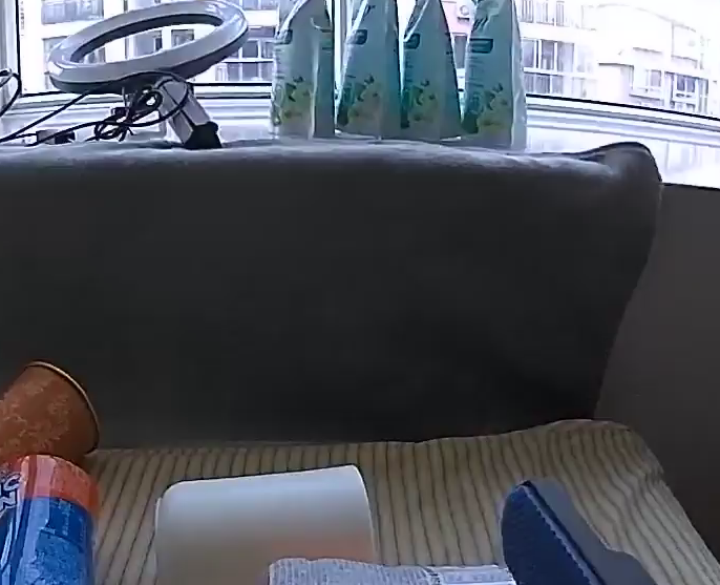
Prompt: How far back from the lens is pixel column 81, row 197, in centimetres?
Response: 43.5 centimetres

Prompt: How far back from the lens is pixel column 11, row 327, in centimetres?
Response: 45.3 centimetres

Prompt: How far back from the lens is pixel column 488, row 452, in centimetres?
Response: 44.1 centimetres

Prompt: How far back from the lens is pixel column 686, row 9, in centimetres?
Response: 123.3 centimetres

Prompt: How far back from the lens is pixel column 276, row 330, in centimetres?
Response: 47.7 centimetres

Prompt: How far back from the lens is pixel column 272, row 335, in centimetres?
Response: 47.7 centimetres

